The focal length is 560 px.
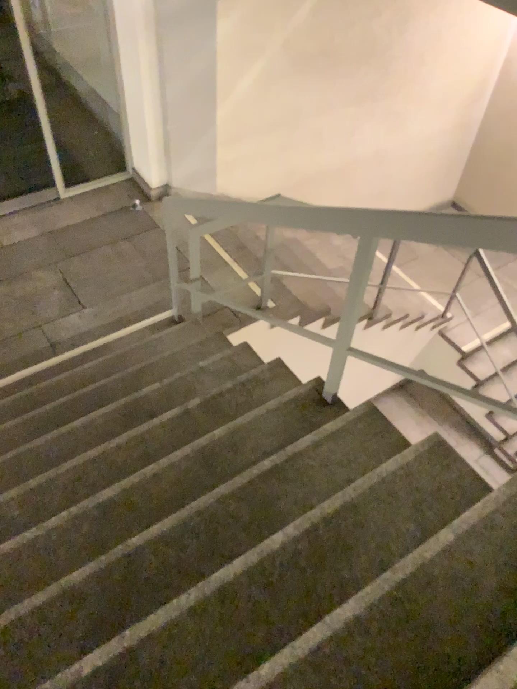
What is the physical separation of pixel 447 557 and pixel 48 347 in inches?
115

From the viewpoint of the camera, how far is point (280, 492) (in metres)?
1.90

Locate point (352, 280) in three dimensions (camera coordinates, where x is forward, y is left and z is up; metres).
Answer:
(1.87, -0.32, 0.19)

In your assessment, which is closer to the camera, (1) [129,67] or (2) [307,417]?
(2) [307,417]

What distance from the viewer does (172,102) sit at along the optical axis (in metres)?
4.26

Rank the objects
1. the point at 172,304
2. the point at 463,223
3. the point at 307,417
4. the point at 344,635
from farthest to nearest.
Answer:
the point at 172,304 > the point at 307,417 > the point at 463,223 > the point at 344,635

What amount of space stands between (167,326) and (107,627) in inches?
91.5

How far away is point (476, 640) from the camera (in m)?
1.33

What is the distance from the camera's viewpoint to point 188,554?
5.74 feet

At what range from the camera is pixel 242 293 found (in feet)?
12.3

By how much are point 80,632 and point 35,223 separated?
370 centimetres

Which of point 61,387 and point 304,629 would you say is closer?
point 304,629

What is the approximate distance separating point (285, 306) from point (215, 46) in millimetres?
2022

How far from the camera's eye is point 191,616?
148 cm

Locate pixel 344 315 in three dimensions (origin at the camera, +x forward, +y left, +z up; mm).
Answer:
(1963, -303, 78)

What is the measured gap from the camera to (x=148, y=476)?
2.15 m

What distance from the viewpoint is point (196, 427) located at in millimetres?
2365

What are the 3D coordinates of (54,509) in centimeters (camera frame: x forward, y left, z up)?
(208, 75, -63)

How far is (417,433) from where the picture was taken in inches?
80.1

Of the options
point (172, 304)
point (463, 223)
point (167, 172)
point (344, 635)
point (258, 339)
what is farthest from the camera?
point (167, 172)

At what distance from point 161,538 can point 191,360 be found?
4.47 ft

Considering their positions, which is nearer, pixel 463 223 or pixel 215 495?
pixel 463 223

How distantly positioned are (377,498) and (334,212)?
2.96ft
